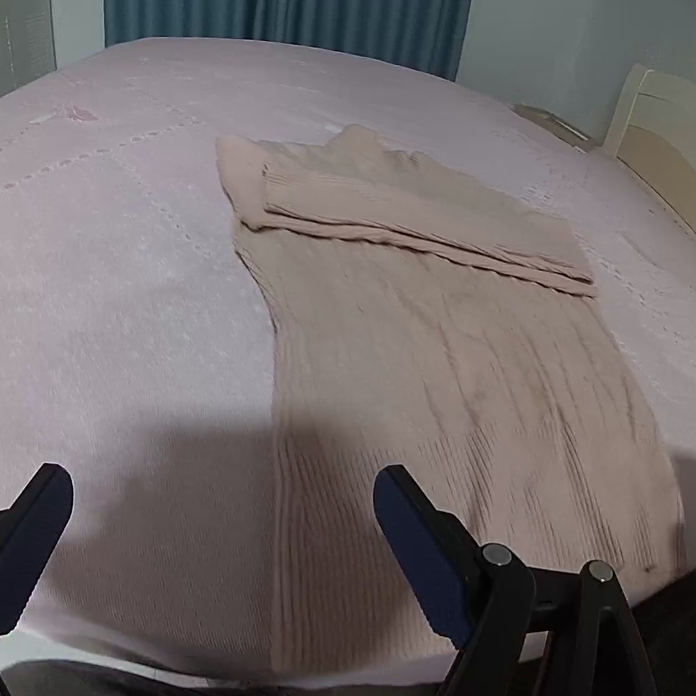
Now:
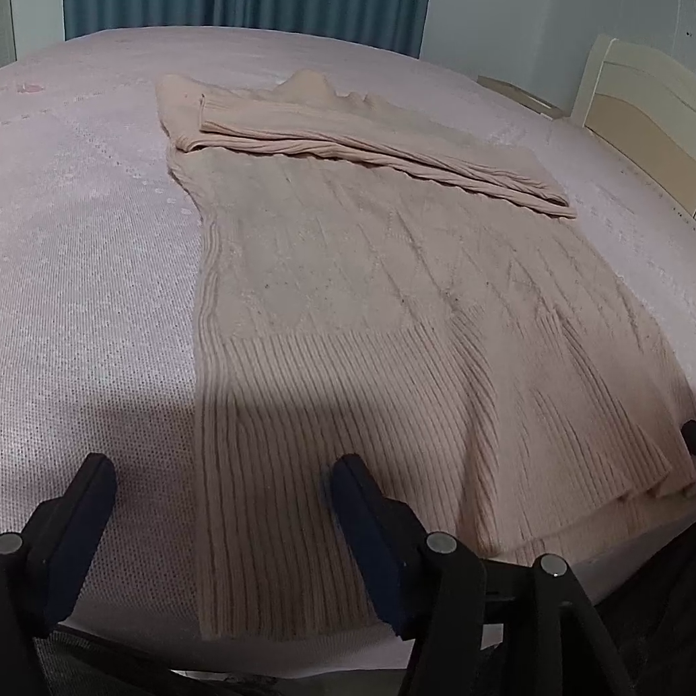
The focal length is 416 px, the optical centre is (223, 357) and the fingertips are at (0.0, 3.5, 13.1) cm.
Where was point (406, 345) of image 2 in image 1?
[432, 457]
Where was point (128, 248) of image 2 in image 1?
[211, 350]
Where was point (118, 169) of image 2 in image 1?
[188, 245]
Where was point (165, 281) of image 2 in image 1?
[246, 390]
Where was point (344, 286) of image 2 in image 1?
[390, 403]
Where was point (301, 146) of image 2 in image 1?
[357, 232]
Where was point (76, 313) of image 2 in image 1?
[173, 417]
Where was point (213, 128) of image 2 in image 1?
[277, 210]
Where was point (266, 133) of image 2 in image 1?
[326, 218]
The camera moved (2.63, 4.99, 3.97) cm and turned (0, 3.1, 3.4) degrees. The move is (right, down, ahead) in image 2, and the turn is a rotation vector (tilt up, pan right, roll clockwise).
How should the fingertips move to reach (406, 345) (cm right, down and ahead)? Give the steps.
Match in image 1: (432, 457)
Lens distortion: too large to triangulate
Depth by eye ~ 15.2 cm
Right of the camera ~ 7.2 cm
Down from the camera ~ -0.5 cm
From the fingertips = (right, down, depth) - fingertips = (7.2, -0.5, 15.2) - (0.0, 3.5, 13.1) = (7.2, -4.0, 2.1) cm
Would the fingertips close on that exact spot? no
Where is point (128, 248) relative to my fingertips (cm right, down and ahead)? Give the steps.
Match in image 1: (211, 350)
Lens distortion: small
Corrected for the turn = (211, 350) rotated by (0, -3.1, -3.4) degrees = (188, 351)
Parallax in y = 351 - 248 = 103 px
Pixels from centre = 351 - 357 = -6 px
Depth = (focal length * move down - pixels from centre * move ahead) / parallax = (416 * 4.99 - (-6) * 3.97) / 103 = (2075.84 - (-23.82)) / 103 = 2099.66 / 103 = 20.4 cm
Right of the camera ~ -4.9 cm
Down from the camera ~ -5.6 cm
From the fingertips = (right, down, depth) - fingertips = (-4.9, -5.6, 20.4) - (0.0, 3.5, 13.1) = (-4.9, -9.1, 7.3) cm
Would the fingertips close on that exact spot? no
